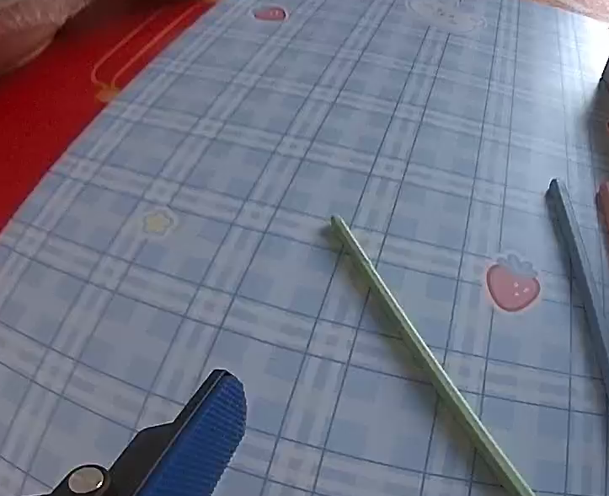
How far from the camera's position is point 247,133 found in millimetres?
274

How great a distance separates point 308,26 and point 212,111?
0.380 ft

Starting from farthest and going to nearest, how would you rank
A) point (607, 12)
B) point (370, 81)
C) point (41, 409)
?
point (607, 12)
point (370, 81)
point (41, 409)

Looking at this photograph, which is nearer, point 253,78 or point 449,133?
point 449,133

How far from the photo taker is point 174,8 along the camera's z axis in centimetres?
37.6

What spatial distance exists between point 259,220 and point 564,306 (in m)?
0.141

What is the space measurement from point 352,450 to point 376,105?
0.195 meters

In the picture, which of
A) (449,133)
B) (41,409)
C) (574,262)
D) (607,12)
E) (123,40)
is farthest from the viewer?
(607,12)

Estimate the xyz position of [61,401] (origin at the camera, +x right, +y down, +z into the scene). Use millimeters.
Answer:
(-98, 58, 181)

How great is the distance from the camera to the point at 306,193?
24.5 cm

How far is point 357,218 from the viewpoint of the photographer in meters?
0.236

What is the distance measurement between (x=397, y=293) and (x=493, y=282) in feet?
0.139

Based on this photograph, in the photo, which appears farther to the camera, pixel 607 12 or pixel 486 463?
pixel 607 12

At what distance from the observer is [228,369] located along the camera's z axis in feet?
0.624

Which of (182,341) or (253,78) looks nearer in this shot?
(182,341)

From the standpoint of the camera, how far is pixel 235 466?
167 millimetres

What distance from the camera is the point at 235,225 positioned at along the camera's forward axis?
0.767 ft

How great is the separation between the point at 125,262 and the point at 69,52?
0.213 meters

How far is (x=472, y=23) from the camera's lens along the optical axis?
1.190 feet

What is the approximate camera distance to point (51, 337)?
0.198 metres

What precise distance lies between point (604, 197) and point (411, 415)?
159mm

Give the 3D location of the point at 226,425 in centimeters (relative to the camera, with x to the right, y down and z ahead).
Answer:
(-1.8, 3.8, 10.7)

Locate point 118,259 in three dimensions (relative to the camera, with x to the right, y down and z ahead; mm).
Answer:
(-84, 6, 223)
